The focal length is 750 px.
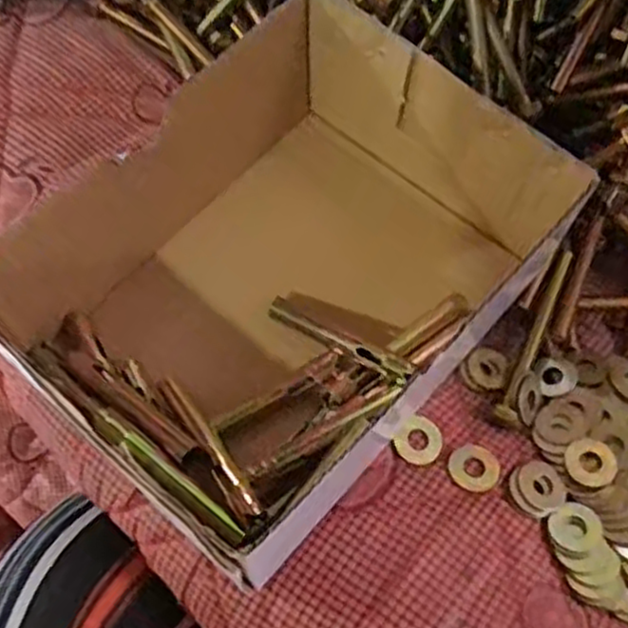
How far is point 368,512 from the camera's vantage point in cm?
27.3

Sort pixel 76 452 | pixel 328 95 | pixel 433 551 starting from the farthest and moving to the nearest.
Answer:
pixel 328 95 → pixel 76 452 → pixel 433 551

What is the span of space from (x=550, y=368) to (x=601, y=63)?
140 millimetres

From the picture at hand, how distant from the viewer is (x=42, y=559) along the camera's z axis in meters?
0.299

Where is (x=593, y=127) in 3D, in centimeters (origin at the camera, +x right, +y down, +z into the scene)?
(12.9, -8.6, 34.8)

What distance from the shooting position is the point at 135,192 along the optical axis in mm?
289

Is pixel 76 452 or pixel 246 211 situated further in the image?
pixel 246 211

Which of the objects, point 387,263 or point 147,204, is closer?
point 147,204

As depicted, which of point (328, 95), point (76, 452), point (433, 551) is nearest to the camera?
point (433, 551)

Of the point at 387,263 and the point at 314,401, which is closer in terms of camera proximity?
the point at 314,401

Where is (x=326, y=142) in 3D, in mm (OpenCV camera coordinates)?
(6, -79, 350)

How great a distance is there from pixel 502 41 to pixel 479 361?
0.138m

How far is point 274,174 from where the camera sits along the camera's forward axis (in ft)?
1.131

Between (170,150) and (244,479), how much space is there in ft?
0.424

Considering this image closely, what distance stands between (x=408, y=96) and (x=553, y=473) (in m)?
0.160

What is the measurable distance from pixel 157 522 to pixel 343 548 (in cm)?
7.3

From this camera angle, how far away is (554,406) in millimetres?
308

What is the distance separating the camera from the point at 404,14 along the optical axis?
0.335 meters

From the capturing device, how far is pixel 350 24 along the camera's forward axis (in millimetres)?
293

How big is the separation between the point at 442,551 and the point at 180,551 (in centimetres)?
9.8

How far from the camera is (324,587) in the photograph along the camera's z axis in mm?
262

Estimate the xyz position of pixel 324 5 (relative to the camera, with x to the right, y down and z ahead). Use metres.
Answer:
(0.004, -0.119, 0.292)

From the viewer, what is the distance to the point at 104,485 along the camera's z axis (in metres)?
0.293
